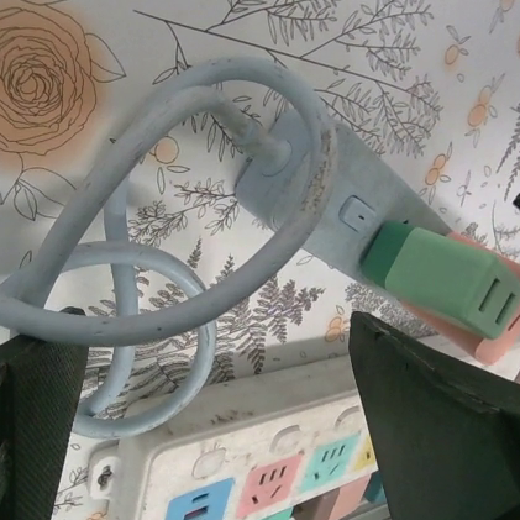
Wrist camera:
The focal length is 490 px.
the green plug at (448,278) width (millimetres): 26
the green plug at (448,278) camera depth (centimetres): 16.9
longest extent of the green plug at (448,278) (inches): 2.3
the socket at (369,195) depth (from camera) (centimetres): 18.5
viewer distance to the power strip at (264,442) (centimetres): 22.0
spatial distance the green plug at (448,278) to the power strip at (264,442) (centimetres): 11.0
